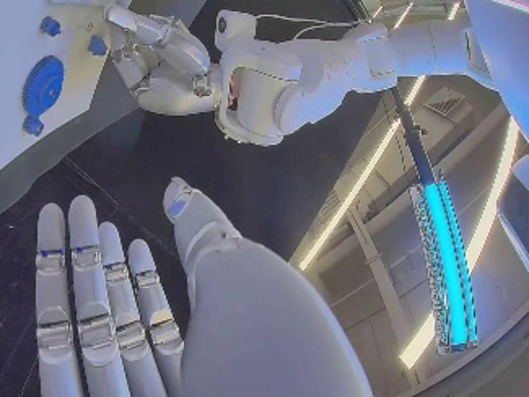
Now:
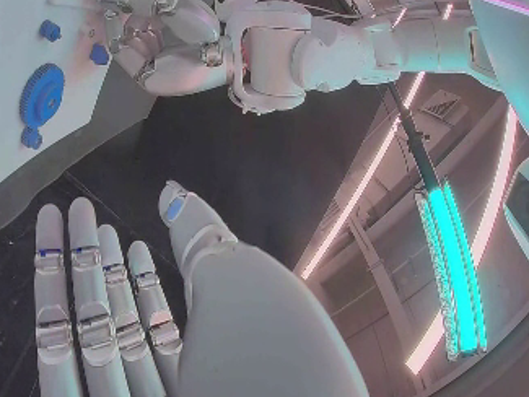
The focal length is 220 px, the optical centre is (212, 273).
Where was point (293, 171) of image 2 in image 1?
[292, 161]
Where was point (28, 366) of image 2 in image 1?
[27, 347]
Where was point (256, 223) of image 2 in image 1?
[254, 211]
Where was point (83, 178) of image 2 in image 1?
[83, 163]
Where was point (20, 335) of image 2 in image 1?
[19, 317]
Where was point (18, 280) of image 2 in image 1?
[18, 263]
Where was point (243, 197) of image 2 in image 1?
[241, 185]
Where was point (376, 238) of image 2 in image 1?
[375, 232]
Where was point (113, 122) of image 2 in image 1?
[112, 109]
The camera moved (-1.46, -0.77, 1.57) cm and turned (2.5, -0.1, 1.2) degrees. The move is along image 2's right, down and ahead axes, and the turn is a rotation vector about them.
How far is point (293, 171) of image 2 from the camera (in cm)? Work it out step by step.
In image 1: (292, 161)
Lens distortion: too large to triangulate
Depth by eye ≈ 118.7 cm
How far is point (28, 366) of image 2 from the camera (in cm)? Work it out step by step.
In image 1: (27, 347)
Lens distortion: too large to triangulate
Depth by eye ≈ 55.1 cm
